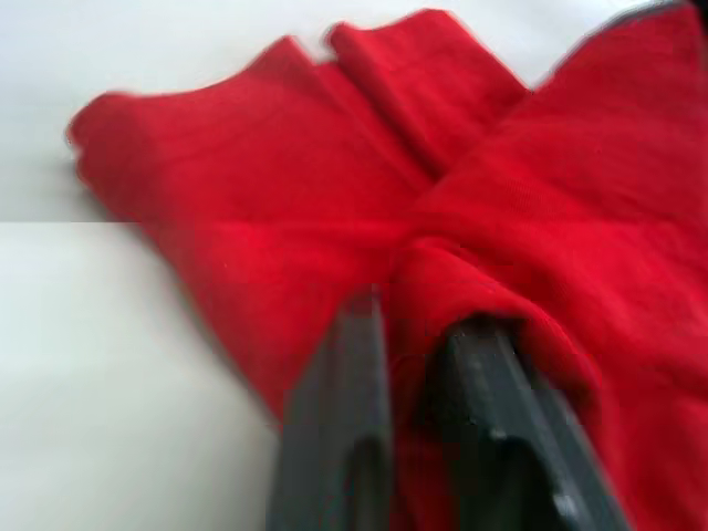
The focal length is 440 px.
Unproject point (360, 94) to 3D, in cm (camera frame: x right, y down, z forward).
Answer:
(0.2, -5.9, 15.2)

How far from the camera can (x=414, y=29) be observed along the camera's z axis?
183 mm

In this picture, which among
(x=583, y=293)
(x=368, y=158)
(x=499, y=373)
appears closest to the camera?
(x=499, y=373)

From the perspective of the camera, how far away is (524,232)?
0.298ft

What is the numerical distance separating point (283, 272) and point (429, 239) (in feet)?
0.108

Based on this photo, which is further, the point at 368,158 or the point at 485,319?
the point at 368,158

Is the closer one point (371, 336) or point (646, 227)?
point (371, 336)

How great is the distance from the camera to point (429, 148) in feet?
0.455

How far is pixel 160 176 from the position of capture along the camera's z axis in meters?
0.103

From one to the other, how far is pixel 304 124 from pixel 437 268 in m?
0.077

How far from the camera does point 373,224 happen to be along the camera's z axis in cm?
11.3

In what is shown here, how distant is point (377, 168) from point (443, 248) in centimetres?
4.6

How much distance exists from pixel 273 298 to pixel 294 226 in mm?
22

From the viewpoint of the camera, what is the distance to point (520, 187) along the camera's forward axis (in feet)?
0.335

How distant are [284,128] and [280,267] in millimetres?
51

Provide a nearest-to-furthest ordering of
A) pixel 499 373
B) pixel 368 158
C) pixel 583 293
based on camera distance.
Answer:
pixel 499 373 → pixel 583 293 → pixel 368 158

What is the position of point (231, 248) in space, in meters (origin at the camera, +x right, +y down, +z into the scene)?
(-0.027, -0.004, 0.097)

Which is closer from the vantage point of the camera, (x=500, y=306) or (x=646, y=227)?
(x=500, y=306)

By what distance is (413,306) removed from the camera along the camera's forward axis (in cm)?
7.2

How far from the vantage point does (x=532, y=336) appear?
6.8 centimetres

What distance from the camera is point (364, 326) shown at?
2.62 inches

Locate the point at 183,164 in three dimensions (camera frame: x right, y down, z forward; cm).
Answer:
(-4.2, -2.5, 10.7)
